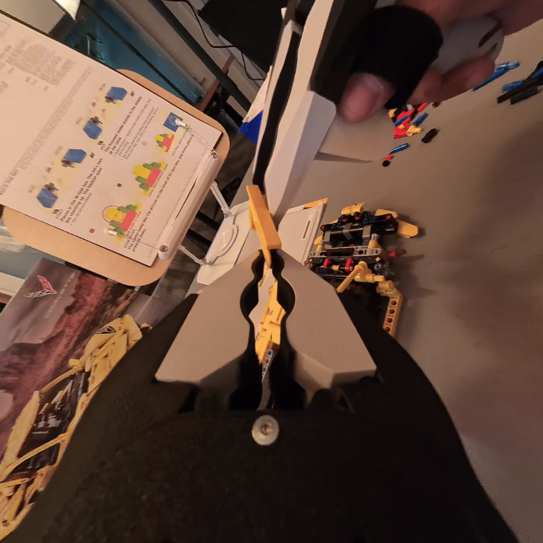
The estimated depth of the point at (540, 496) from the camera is 4.4 in.
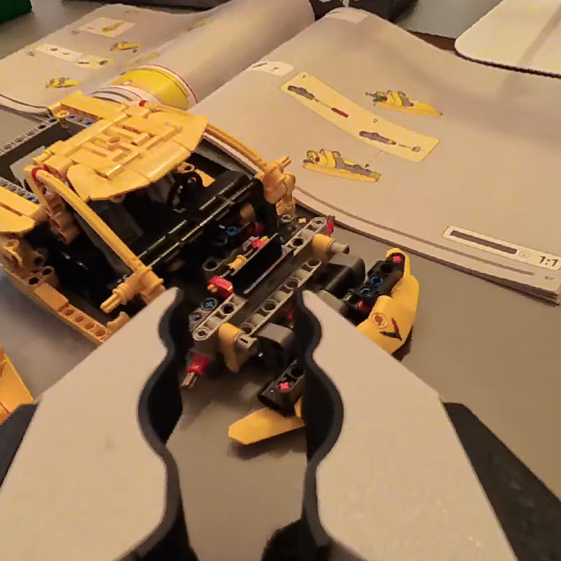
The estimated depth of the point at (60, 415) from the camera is 3.4 in.
